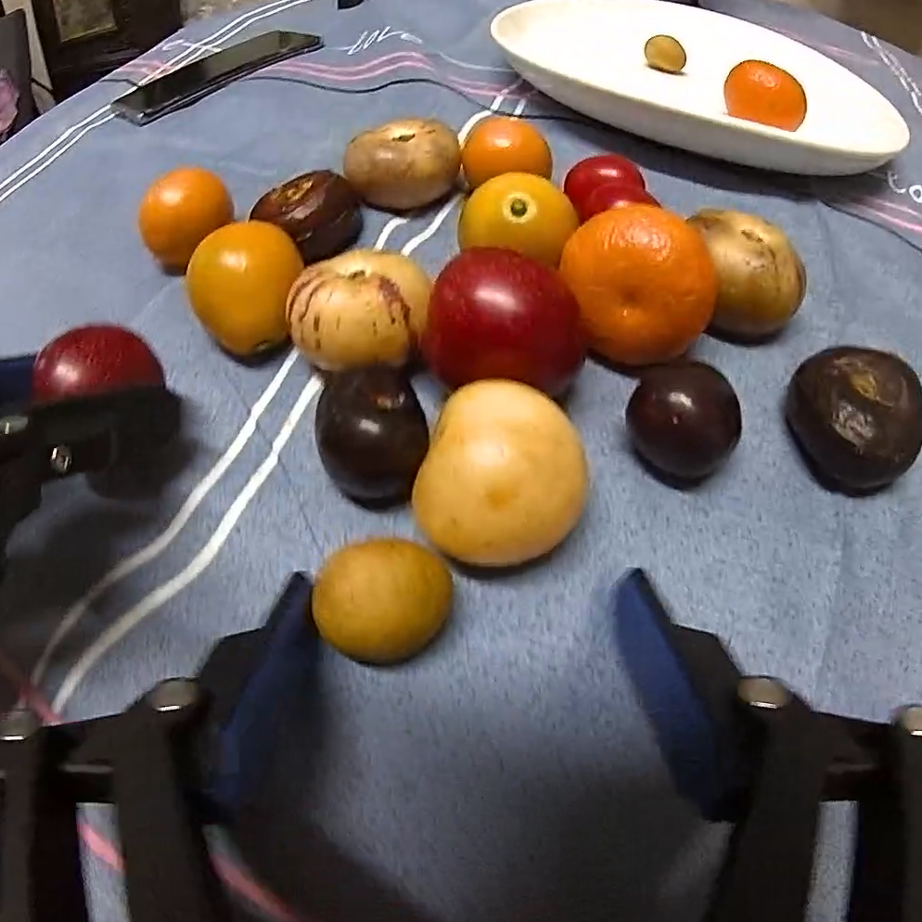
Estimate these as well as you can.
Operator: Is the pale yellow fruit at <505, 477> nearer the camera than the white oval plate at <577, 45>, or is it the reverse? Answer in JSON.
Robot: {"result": "pale yellow fruit"}
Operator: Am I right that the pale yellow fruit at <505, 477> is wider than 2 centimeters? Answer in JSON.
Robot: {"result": true}
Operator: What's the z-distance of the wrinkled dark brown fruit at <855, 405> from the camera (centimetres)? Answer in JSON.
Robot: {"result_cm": 12.7}
